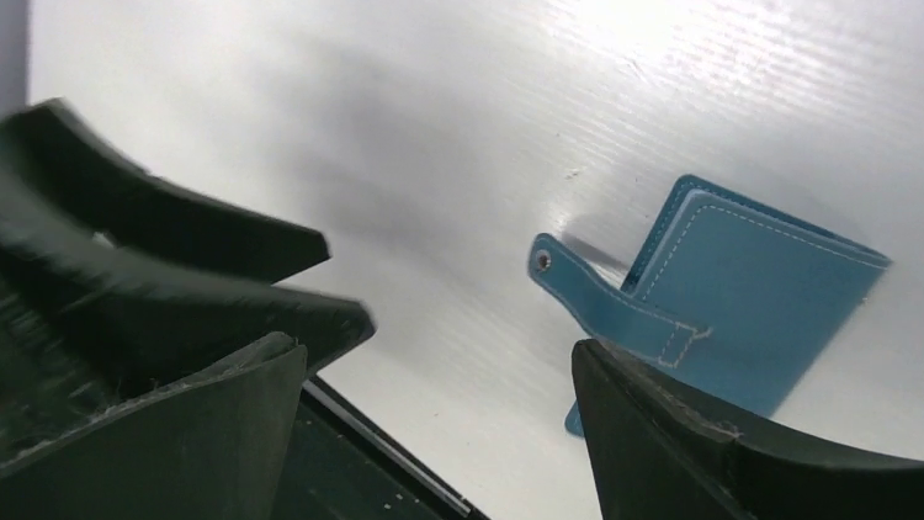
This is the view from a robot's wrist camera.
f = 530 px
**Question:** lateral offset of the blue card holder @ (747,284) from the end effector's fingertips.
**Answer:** right by 119 mm

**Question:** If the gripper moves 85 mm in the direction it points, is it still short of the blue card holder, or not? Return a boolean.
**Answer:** false

